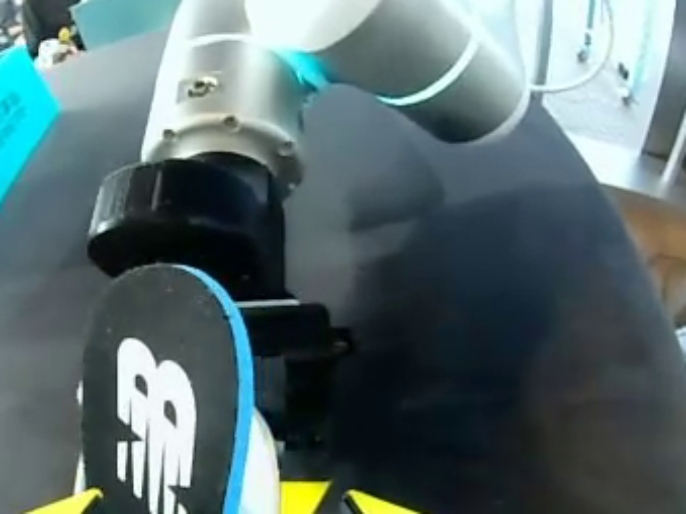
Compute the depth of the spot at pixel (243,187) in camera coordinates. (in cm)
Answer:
15.9 cm, roughly.
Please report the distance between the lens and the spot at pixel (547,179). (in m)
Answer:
0.355 m or so.
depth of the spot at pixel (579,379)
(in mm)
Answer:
235 mm from the camera.
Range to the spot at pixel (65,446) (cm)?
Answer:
It's roughly 21.0 cm from the lens.
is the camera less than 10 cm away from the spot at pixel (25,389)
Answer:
No.
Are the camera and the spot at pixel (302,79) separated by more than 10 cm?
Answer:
Yes.
